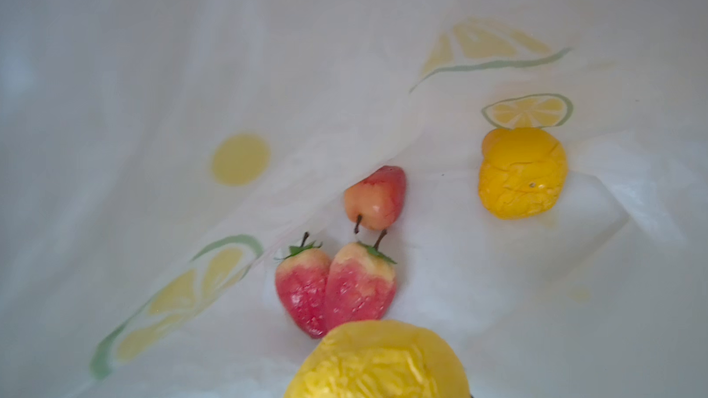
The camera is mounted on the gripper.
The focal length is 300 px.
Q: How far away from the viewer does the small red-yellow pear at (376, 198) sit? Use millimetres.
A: 252
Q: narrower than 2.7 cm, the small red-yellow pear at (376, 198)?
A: No
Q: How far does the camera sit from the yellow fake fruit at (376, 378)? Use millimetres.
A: 70
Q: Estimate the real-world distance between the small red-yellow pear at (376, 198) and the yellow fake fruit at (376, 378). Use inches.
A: 7.6
